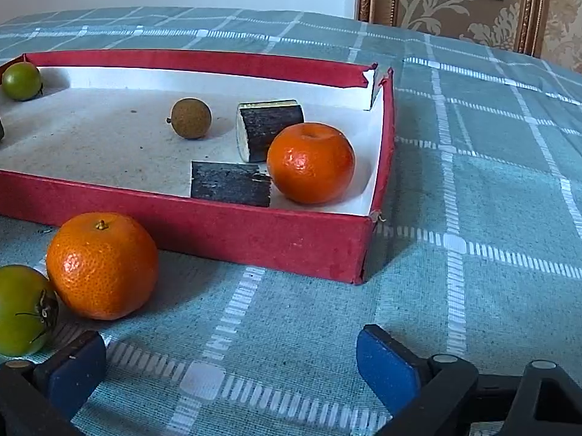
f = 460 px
Query: With equal real widths, which would appear narrower in the image: the small brown round fruit at (190,118) or the orange mandarin at (102,265)? Return JSON.
Result: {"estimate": "the small brown round fruit"}
Query: Which side edge of the frame is the orange mandarin at (102,265) farthest from: left or right? Return JSON.
Result: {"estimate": "right"}
Query: Say someone nudges the small green tomato at (21,81) straight away from the middle of the picture. Would it slide right or left? Return JSON.
Result: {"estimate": "left"}
Query: Scanning this image left to right, as in English, would you reach the checked teal cloth at (509,311) before or after the centre? Return JSON.
Result: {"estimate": "after"}
Query: Pushing the small brown round fruit at (190,118) leftward: does that bring it nearer the image centre? Return JSON.
Result: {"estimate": "no"}
Query: After the wrist spins the camera 180 degrees about its viewing axis, where does the orange mandarin at (102,265) appear, right or left? Return JSON.
Result: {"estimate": "right"}
